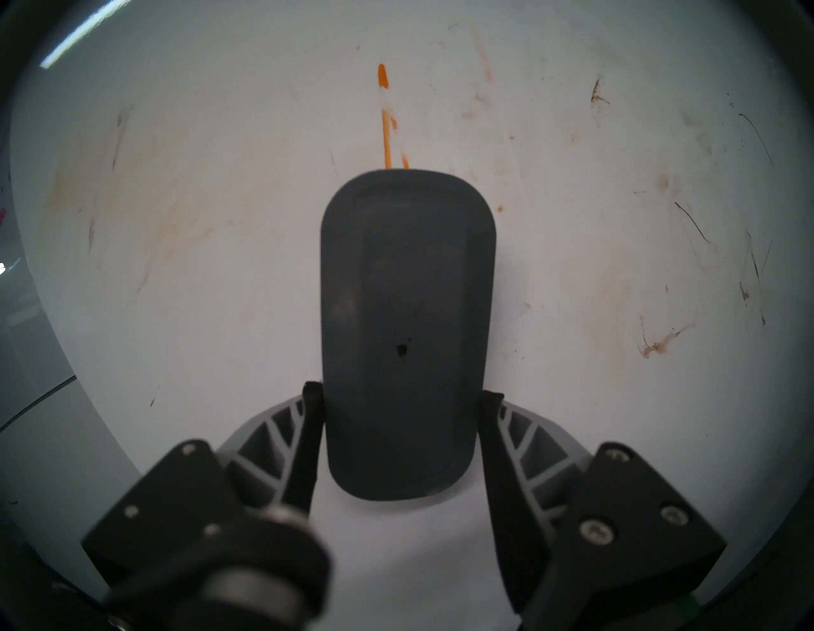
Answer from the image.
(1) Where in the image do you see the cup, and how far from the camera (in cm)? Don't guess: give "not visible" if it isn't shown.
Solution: not visible
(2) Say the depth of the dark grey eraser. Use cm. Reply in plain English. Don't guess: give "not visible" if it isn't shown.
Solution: 10.0 centimeters.
